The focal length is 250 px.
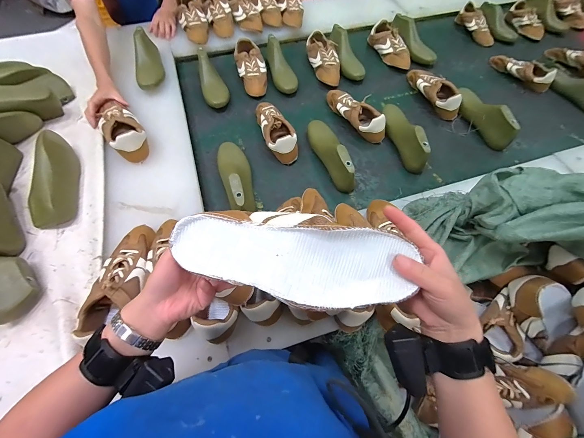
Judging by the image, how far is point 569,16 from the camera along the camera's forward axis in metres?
1.199

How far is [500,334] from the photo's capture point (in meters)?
0.635

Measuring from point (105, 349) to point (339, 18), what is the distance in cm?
138.1

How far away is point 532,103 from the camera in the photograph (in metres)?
0.962

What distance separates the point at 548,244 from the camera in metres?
0.567

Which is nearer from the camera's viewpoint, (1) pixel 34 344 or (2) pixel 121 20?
(1) pixel 34 344

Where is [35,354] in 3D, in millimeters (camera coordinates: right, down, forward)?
(-517, 272, 511)

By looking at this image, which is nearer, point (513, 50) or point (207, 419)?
point (207, 419)

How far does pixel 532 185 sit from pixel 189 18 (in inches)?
47.59

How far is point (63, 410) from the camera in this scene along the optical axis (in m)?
0.252

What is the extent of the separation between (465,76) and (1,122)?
5.074 feet

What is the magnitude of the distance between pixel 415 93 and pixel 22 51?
4.915 ft

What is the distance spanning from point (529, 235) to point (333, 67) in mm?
808

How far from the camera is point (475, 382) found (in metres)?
0.255

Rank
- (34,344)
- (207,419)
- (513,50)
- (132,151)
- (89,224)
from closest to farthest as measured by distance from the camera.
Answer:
(207,419) → (34,344) → (89,224) → (132,151) → (513,50)

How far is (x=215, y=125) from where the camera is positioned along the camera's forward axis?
850 mm

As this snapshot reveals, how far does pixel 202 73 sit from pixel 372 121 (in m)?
0.598

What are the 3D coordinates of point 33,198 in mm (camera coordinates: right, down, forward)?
(-622, -49, 611)

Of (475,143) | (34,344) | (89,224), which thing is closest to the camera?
(34,344)

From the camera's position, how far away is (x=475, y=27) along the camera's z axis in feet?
3.648

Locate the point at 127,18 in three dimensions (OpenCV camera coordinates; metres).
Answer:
(-0.658, -0.804, 1.019)

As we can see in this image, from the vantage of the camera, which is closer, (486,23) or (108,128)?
(108,128)

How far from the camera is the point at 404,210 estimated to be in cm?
63.3
